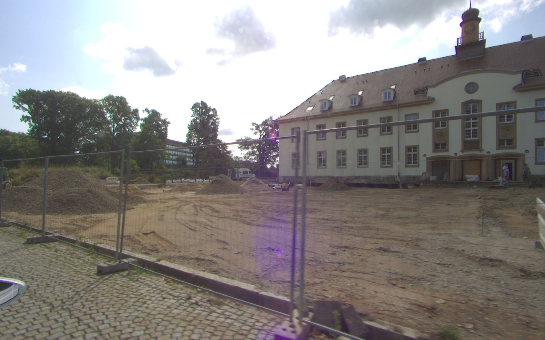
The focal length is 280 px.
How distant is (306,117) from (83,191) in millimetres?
31344

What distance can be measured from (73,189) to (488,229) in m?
18.8

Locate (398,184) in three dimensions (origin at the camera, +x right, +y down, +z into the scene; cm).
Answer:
(1544, 110, 3436)

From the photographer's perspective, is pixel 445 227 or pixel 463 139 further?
pixel 463 139

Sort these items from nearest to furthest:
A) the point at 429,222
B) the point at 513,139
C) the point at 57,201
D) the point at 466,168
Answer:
the point at 429,222 < the point at 57,201 < the point at 513,139 < the point at 466,168

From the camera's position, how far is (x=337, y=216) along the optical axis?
1254 cm

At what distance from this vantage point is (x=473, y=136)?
3040 cm

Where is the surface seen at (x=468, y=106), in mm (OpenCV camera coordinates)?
(21416, -7250, 30474)

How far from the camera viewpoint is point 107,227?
33.9 ft

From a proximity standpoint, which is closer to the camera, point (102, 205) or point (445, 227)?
point (445, 227)

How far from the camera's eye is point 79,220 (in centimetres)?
1147

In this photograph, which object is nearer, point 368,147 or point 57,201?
point 57,201

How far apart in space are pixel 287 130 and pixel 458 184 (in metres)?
23.5

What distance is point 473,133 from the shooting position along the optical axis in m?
30.3

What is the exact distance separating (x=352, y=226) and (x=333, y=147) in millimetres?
30372

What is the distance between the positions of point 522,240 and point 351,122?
31942mm

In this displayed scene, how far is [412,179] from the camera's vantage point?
33648 millimetres

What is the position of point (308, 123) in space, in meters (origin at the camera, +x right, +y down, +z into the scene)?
(5.31, -7.46, 41.40)

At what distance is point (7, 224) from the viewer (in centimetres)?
870

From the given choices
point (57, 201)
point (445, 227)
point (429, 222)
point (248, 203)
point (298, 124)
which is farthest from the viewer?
point (298, 124)

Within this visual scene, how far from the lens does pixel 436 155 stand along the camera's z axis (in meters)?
32.1

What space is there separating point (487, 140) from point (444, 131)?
13.4 ft

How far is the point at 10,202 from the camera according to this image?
50.0ft
